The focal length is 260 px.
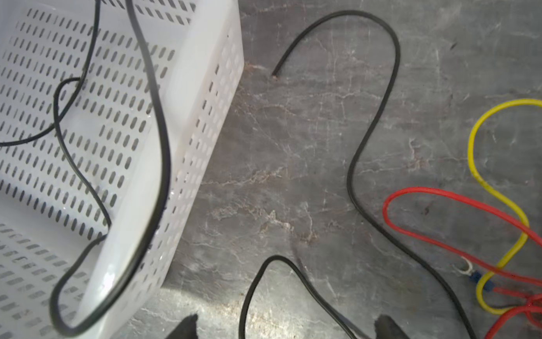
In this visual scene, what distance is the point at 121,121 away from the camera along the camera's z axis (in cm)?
24.0

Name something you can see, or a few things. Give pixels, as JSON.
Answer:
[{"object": "black cable", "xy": [167, 167]}]

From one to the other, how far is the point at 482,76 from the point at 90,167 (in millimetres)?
317

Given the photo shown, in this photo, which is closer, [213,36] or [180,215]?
[213,36]

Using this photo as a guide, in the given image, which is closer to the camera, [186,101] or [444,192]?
[186,101]

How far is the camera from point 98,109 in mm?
249

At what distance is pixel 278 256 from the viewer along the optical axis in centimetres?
18.1

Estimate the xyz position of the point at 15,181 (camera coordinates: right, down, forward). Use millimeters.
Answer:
(-236, 11, 258)

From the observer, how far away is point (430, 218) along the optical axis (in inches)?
6.73

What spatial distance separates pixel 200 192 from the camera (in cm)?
21.6

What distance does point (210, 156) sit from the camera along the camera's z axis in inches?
8.62

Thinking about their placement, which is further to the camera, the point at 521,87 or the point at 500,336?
the point at 521,87

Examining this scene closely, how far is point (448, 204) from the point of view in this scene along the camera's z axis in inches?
6.68

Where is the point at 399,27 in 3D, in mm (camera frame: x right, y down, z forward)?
(98, -101, 199)

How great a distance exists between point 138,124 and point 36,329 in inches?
5.79

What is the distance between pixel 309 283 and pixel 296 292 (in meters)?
0.012

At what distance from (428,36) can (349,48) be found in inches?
2.24

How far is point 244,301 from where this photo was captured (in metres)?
0.192
